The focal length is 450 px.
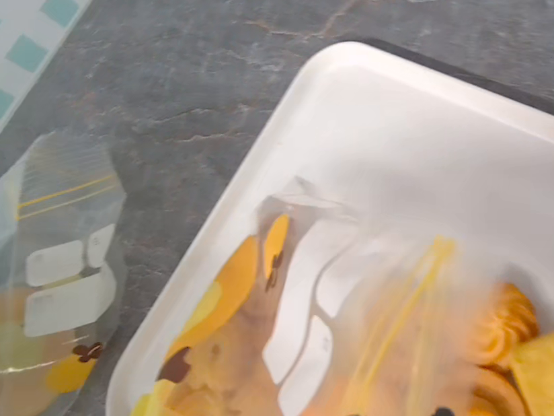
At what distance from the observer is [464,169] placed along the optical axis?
0.236 m

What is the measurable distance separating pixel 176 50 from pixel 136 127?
0.228 feet

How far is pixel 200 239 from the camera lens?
318 millimetres

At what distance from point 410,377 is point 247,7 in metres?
0.302

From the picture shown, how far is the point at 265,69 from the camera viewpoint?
35.1 centimetres

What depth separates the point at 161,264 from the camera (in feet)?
1.132

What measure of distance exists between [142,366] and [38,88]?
31.1cm

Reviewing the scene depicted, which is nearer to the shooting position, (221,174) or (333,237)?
(333,237)

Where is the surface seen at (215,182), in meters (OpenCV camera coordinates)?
(-0.039, -0.017, 0.342)

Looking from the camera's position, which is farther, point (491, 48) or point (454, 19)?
point (454, 19)

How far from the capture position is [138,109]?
1.366 feet

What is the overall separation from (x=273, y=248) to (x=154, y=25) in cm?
26.6

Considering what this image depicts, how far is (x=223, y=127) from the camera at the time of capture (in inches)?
13.99

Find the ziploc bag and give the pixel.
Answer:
(315,306)

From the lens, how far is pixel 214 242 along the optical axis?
1.049ft

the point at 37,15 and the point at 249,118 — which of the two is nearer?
the point at 249,118

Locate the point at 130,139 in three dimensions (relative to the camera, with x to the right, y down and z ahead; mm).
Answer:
(-113, -52, 409)

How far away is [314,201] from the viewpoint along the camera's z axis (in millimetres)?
285
